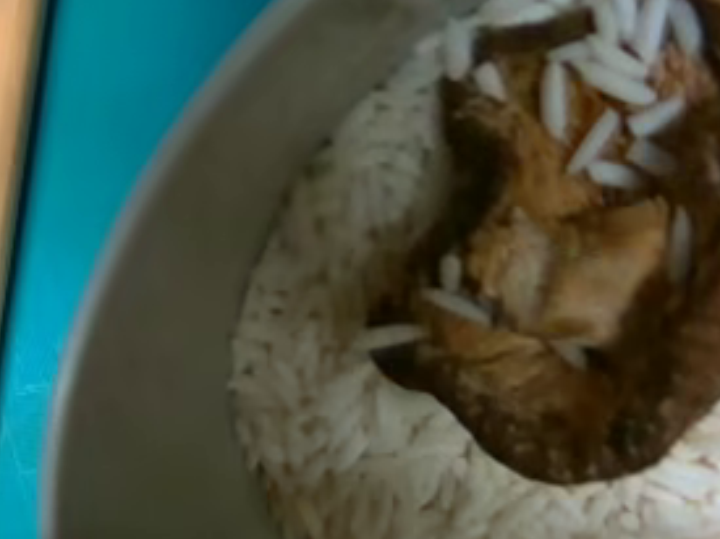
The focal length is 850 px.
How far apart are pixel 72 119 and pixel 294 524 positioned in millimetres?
57

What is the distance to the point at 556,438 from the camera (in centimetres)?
9.1

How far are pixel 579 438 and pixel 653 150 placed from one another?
0.094 feet

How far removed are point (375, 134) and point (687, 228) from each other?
0.030m

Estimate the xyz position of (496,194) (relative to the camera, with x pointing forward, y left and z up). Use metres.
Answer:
(0.089, -0.013, 0.007)

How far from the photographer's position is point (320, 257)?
0.094 metres

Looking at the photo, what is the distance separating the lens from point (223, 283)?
8.6 cm

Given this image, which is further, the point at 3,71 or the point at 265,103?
the point at 3,71

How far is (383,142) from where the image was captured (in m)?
0.092

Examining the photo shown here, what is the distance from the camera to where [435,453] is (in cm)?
10.1

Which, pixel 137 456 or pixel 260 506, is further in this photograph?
pixel 260 506

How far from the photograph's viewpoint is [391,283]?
95 mm

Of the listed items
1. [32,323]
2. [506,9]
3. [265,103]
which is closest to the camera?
[265,103]

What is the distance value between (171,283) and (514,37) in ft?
0.139

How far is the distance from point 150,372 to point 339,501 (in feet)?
0.113

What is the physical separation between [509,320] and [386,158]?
0.068ft

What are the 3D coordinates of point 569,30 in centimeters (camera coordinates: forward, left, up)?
(8.8, -1.9, 2.3)

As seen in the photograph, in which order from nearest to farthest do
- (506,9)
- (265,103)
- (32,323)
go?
(265,103) < (506,9) < (32,323)

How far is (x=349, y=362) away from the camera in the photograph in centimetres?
9.7

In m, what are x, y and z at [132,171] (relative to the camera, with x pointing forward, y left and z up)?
(0.105, 0.029, 0.013)

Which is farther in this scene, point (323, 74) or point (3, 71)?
point (3, 71)

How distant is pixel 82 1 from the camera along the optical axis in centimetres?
10.0

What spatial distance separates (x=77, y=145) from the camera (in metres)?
0.104
